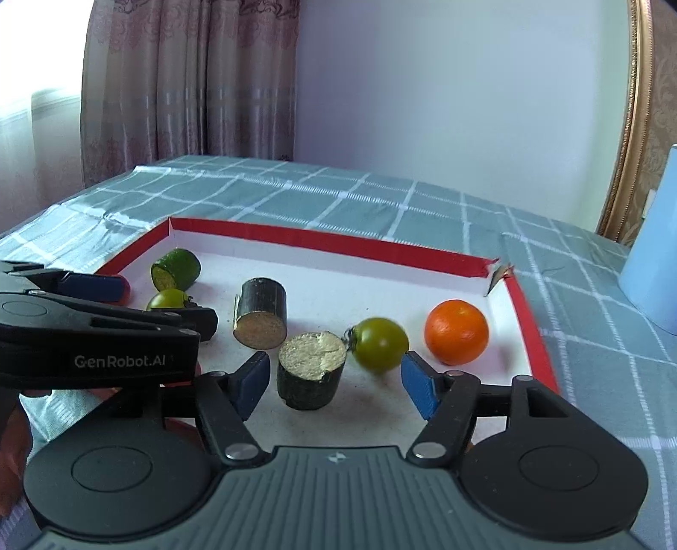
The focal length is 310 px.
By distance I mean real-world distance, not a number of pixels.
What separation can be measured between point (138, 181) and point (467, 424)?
62.9 cm

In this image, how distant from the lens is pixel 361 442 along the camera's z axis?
14.8 cm

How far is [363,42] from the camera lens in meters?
0.941

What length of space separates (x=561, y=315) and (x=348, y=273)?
208mm

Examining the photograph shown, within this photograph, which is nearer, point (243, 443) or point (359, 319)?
point (243, 443)

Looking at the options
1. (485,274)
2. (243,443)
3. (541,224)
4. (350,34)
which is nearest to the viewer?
(243,443)

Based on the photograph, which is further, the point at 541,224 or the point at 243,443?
the point at 541,224

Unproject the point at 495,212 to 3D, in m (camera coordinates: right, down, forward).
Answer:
(0.259, -0.103, 0.476)

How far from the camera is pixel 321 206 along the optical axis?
0.418 meters

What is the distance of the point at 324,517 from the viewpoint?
4.0 centimetres

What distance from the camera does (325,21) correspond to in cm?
96.3

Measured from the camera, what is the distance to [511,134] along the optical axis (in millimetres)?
828

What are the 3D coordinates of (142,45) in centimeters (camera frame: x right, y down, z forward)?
(-57.0, -67.7, 62.1)

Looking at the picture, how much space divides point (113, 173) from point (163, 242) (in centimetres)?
75.5

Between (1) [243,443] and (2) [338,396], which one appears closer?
(1) [243,443]

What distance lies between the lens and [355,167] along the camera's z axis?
3.931 feet

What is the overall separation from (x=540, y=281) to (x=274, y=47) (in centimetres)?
126.5

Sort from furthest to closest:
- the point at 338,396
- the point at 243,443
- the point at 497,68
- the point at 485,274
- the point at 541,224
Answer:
the point at 497,68, the point at 541,224, the point at 485,274, the point at 338,396, the point at 243,443

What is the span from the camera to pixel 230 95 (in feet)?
3.014

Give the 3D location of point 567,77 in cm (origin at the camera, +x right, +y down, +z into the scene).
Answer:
(68.6, -59.5, 63.2)

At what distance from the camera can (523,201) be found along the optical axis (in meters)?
0.894

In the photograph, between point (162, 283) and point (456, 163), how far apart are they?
1.000 metres

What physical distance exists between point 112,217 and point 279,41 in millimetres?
1098
